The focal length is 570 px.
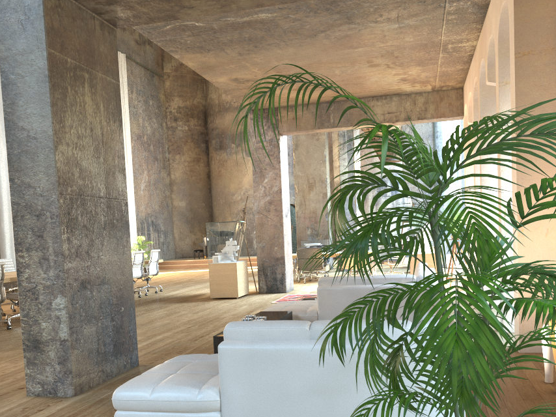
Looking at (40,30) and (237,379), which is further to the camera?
(40,30)

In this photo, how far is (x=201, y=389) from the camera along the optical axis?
3.25 metres

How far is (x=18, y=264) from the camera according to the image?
4.64 meters

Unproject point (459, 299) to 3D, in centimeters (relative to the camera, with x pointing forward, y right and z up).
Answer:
(169, 54, -27)

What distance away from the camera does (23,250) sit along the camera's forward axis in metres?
4.63

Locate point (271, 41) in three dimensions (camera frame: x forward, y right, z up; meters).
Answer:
(8.11, -0.09, 2.25)

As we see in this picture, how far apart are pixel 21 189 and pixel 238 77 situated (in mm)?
5709

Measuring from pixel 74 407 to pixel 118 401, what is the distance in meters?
1.10

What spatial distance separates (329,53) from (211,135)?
19.4 m

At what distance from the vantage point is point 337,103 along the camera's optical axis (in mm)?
11836

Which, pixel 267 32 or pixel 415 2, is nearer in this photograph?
pixel 415 2

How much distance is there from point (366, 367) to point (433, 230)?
59 centimetres

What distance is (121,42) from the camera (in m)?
23.9

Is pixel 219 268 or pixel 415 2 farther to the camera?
pixel 219 268

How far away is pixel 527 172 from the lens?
538cm

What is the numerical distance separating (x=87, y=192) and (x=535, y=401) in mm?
3885

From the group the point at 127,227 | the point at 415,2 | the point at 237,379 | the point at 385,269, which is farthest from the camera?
the point at 385,269

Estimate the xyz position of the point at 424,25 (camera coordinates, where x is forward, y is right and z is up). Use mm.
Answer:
(7768, 1898, 2356)

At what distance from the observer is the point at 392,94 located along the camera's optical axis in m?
11.5

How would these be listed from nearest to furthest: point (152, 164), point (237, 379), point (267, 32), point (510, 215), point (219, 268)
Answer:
point (510, 215)
point (237, 379)
point (267, 32)
point (219, 268)
point (152, 164)

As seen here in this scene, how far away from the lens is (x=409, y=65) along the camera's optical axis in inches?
377

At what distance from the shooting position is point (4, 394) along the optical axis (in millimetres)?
4674

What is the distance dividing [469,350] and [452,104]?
34.1 ft
